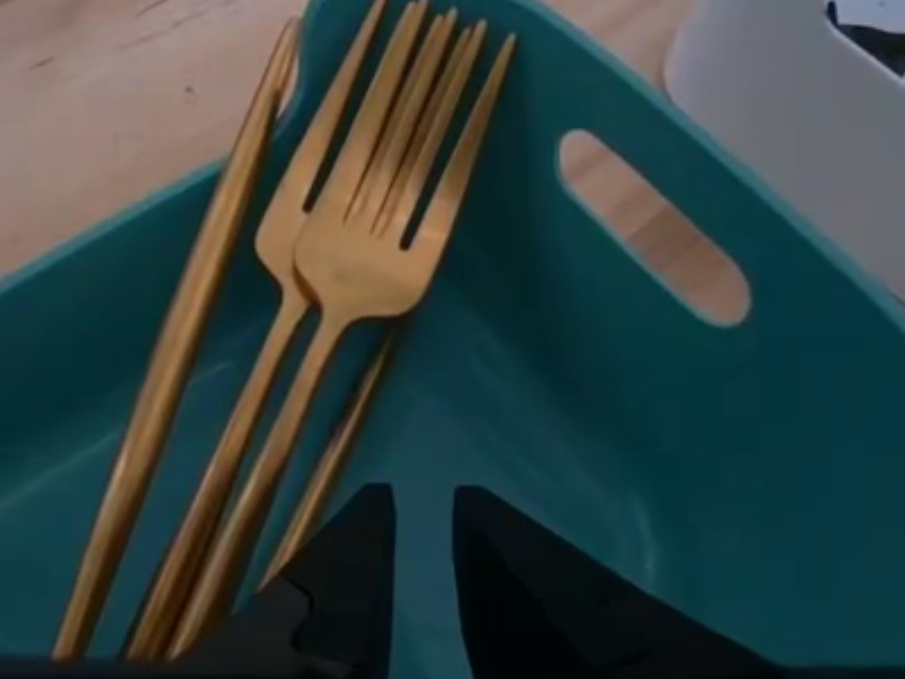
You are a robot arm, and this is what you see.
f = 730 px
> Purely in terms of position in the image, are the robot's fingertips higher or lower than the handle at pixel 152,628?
higher
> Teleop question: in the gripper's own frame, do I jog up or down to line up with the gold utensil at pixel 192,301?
up
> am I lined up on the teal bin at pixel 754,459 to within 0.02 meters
no
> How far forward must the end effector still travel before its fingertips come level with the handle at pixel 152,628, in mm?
approximately 7 millimeters
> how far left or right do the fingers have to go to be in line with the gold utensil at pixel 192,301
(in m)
left: 0.042 meters
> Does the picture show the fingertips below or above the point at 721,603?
above
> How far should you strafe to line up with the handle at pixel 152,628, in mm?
left: 47 millimeters
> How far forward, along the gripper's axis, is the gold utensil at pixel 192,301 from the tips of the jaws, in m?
approximately 0.036 meters
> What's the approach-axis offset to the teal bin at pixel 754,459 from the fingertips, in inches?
approximately 1.0 inches
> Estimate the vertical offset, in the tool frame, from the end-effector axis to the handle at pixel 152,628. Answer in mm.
down: 24 millimeters
